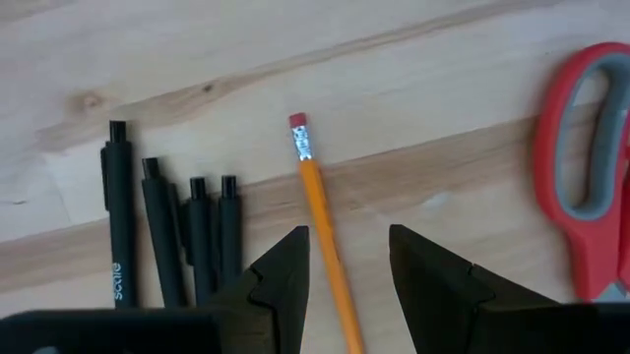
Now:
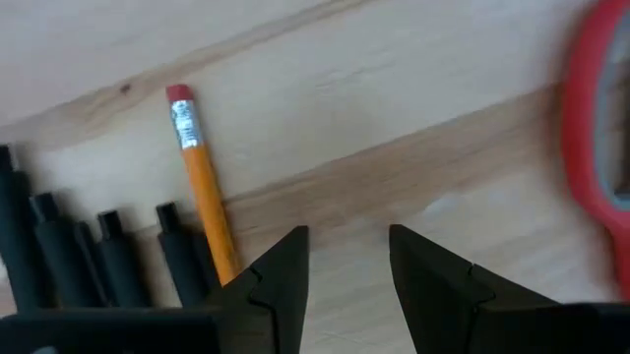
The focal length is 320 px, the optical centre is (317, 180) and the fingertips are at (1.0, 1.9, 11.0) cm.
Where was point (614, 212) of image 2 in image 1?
[572, 223]
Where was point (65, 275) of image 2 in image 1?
[157, 221]
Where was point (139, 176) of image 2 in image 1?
[213, 152]
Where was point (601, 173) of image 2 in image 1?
[560, 192]
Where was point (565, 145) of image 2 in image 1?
[535, 165]
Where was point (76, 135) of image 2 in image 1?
[170, 118]
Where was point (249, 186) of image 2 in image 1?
[291, 169]
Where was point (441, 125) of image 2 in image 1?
[443, 139]
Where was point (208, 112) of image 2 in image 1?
[264, 110]
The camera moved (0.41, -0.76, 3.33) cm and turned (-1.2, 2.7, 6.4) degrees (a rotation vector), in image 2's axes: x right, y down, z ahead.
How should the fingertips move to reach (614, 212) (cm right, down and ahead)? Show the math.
Match in image 1: (572, 223)
Lens distortion: small
Without the rotation = (572, 223) rotated by (1.2, -2.7, -6.4) degrees = (551, 188)
Disparity in x = 551 - 614 = -63 px
Pixels from centre = 551 - 317 = 234 px
Depth = (focal length × move right - pixels from centre × move ahead) / disparity = (320 × 0.41 - 234 × 3.33) / (-63) = (131.2 - 779.22) / (-63) = -648.02 / (-63) = 10.3 cm
Right of the camera ≈ 9.7 cm
Down from the camera ≈ 1.1 cm
From the fingertips = (right, down, depth) - fingertips = (9.7, 1.1, 10.3) - (1.0, 1.9, 11.0) = (8.7, -0.8, -0.7) cm
Between the fingers? no
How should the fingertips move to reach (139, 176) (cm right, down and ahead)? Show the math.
Match in image 1: (213, 152)
Lens distortion: small
Without the rotation = (213, 152) rotated by (1.2, -2.7, -6.4) degrees = (193, 158)
Disparity in x = 193 - 139 = 54 px
Pixels from centre = 193 - 317 = -124 px
Depth = (focal length × move right - pixels from centre × move ahead) / disparity = (320 × 0.41 - (-124) × 3.33) / 54 = (131.2 - (-412.92)) / 54 = 544.12 / 54 = 10.1 cm
Right of the camera = (x - centre x) × depth / focal length = (139 - 317) × 10.1 / 320 = -5.6 cm
Down from the camera = (y - centre y) × depth / focal length = (176 - 180) × 10.1 / 320 = -0.1 cm
From the fingertips = (right, down, depth) - fingertips = (-5.6, -0.1, 10.1) - (1.0, 1.9, 11.0) = (-6.6, -2.0, -0.9) cm
Between the fingers? no
